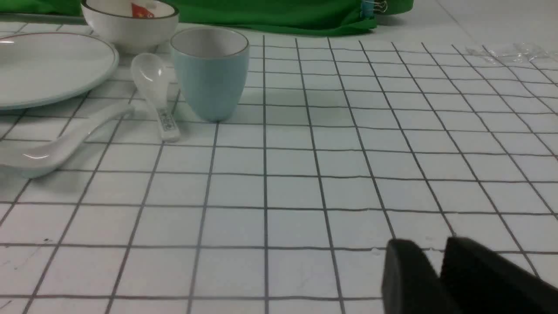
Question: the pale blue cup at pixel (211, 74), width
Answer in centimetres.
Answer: 6.9 cm

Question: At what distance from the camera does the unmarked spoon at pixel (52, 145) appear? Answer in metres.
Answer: 0.362 m

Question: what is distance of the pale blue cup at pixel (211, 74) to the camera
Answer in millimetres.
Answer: 366 mm

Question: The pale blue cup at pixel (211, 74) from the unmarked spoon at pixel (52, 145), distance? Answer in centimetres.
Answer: 15.8 cm

